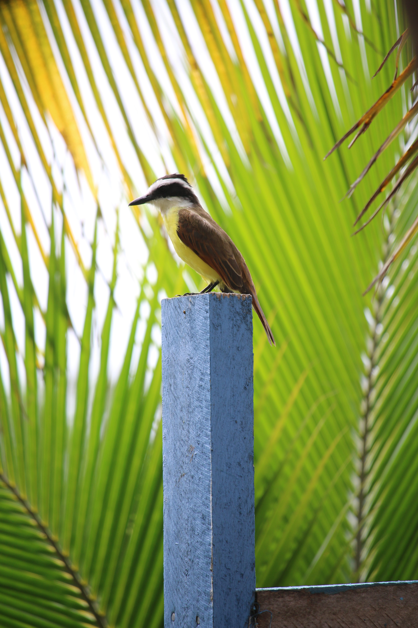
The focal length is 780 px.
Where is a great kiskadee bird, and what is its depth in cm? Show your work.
Pixel: (202, 239)
Opposite edges: (155, 181), (274, 345)
Apparent size = √((274 − 155)² + (345 − 181)²) = 203 px
Actual size ≈ 20.5 cm
Distance from the camera = focal length × actual size / apparent size = 780 × 20.5 / 203 = 78.8 cm
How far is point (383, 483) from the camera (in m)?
0.866
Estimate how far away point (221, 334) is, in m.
0.593
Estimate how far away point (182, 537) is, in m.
0.596
